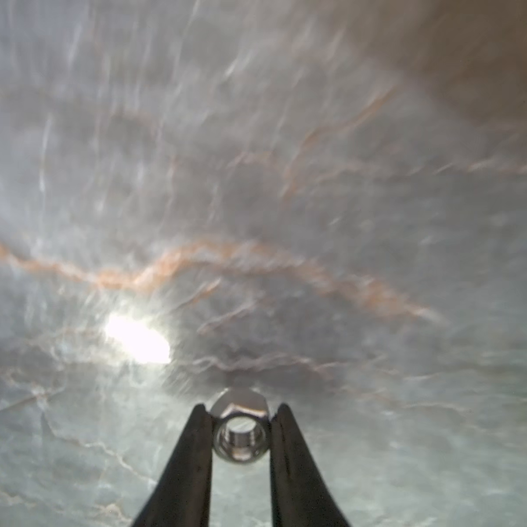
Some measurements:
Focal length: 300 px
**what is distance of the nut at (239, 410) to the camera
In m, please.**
~0.088 metres

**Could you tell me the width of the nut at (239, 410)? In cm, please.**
~1.7 centimetres

